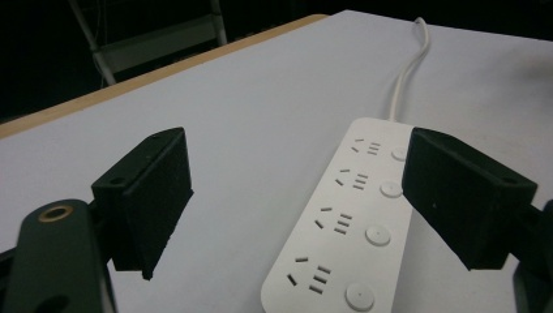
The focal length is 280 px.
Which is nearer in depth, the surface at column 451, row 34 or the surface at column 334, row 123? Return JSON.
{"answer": "surface at column 334, row 123"}
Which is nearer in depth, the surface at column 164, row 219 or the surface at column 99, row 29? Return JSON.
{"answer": "surface at column 164, row 219"}
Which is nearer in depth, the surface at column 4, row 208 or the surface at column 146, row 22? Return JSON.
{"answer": "surface at column 4, row 208"}
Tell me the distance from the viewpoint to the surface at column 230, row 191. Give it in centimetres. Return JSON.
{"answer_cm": 26.1}
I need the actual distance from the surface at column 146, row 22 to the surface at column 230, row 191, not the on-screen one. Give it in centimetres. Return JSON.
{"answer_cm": 171.1}
